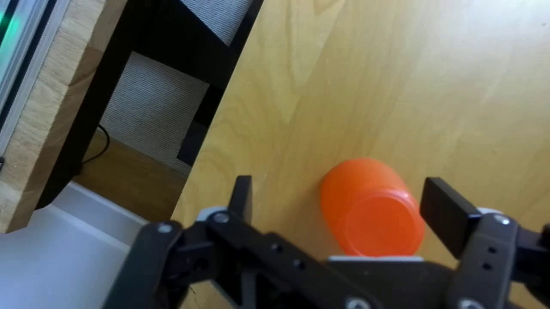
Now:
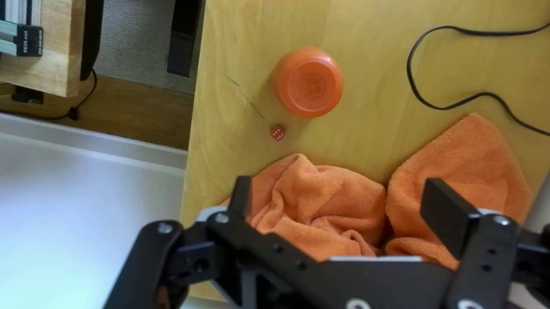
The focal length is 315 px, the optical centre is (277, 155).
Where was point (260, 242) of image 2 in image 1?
on the gripper
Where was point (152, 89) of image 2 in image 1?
[160, 165]
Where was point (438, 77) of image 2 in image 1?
out of view
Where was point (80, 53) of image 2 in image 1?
[42, 186]
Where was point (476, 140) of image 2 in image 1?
out of view
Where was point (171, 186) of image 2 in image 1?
hidden
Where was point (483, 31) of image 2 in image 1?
out of view
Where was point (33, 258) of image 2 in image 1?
out of view
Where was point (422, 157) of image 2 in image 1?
out of view
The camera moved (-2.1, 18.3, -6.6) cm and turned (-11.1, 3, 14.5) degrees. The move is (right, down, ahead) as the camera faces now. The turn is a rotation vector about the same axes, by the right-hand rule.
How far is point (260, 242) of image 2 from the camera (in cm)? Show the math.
In image 1: it moves with the camera, so can't triangulate
Depth ≈ 9.3 cm
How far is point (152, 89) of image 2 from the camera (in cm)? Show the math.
In image 1: (160, 165)
Lens distortion: small
Corrected for the turn = (160, 165) rotated by (11.1, -3, -14.5) degrees = (139, 136)
Parallax in y = 136 − 89 = 47 px
Pixels from centre = 136 − 155 = -19 px
Depth = (focal length × move down − pixels from centre × move ahead) / parallax = (315 × 18.3 − (-19) × (-6.6)) / 47 = (5764.5 − 125.4) / 47 = 5639.1 / 47 = 120.0 cm
